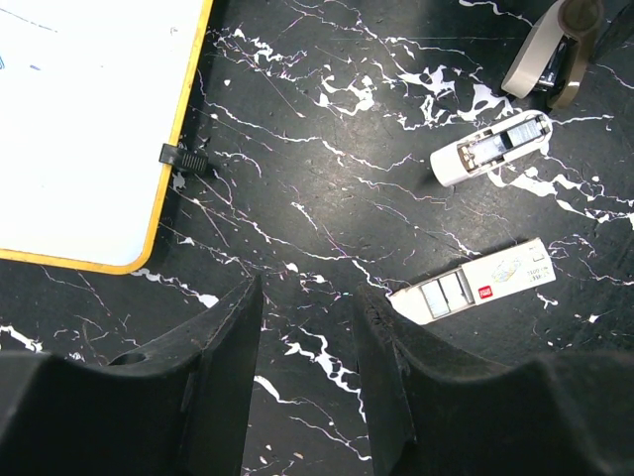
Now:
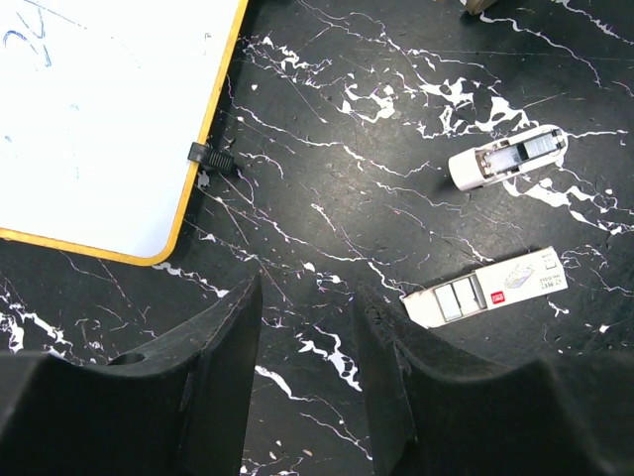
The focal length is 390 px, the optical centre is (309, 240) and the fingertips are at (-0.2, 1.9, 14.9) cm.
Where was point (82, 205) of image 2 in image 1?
[49, 215]
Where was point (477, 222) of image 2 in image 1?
[463, 215]
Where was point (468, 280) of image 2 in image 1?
[454, 275]
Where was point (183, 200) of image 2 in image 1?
[158, 204]
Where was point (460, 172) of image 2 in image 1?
[442, 169]
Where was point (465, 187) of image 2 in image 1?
[449, 183]
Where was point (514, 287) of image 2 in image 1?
[502, 280]
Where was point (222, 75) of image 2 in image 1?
[192, 71]
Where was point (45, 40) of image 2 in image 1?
out of view
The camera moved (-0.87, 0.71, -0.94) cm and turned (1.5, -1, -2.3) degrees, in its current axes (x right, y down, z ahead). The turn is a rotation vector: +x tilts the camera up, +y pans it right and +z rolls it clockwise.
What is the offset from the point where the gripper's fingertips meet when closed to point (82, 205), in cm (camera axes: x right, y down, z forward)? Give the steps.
Same point in image 1: (49, 215)
Lens distortion: small
Without the rotation = (49, 215) rotated by (-1.5, 1, 2.3) degrees = (60, 215)
Parallax in x = 60 - 82 = -22 px
Pixels from centre = 60 - 309 = -249 px
Depth = (focal length * move right - pixels from centre * move ahead) / parallax = (390 * (-0.87) - (-249) * (-0.94)) / (-22) = (-339.3 - 234.06) / (-22) = -573.36 / (-22) = 26.1 cm
Right of the camera ≈ -15.4 cm
Down from the camera ≈ -2.3 cm
Offset = (right, down, depth) - fingertips = (-15.4, -2.3, 26.1) - (-0.2, 1.9, 14.9) = (-15.2, -4.2, 11.2) cm
Between the fingers? no
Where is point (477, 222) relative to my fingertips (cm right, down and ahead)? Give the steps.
Same point in image 1: (463, 215)
Lens distortion: small
Without the rotation = (463, 215) rotated by (-1.5, 1, 2.3) degrees = (471, 231)
Parallax in y = 231 - 222 = 9 px, too small to triangulate
Depth by eye ≈ 28.6 cm
Right of the camera = (x - centre x) * depth / focal length = (477 - 309) * 28.6 / 390 = 12.3 cm
Down from the camera = (y - centre y) * depth / focal length = (222 - 240) * 28.6 / 390 = -1.3 cm
Offset = (right, down, depth) - fingertips = (12.3, -1.3, 28.6) - (-0.2, 1.9, 14.9) = (12.5, -3.2, 13.7) cm
Between the fingers? no
